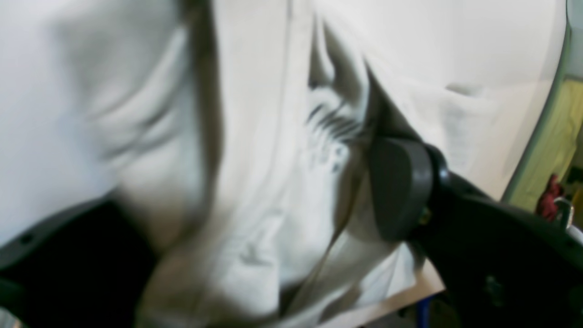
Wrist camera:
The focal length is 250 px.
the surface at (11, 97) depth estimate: 2.2 inches
